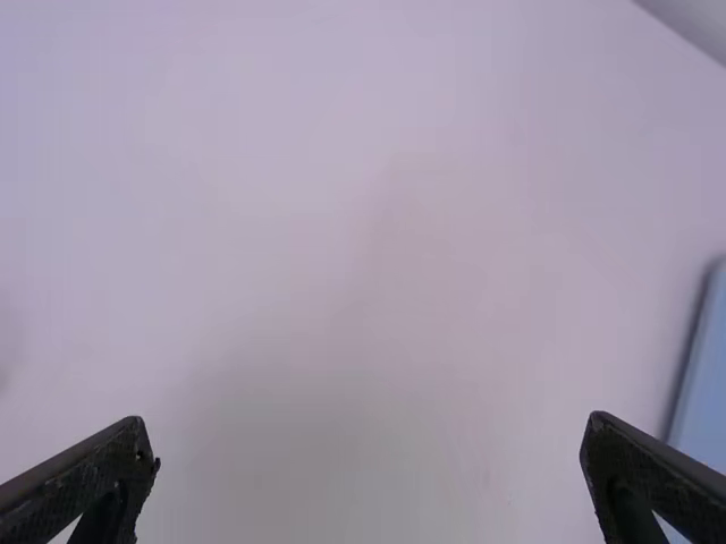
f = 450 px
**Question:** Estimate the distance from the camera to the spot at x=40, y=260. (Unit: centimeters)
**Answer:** Around 19.4 cm.

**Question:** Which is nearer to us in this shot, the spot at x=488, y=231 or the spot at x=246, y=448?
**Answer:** The spot at x=246, y=448.

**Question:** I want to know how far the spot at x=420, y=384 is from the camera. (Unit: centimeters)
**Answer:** Around 22.7 cm.

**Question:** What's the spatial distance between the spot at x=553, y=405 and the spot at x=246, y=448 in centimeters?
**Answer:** Around 16.3 cm.

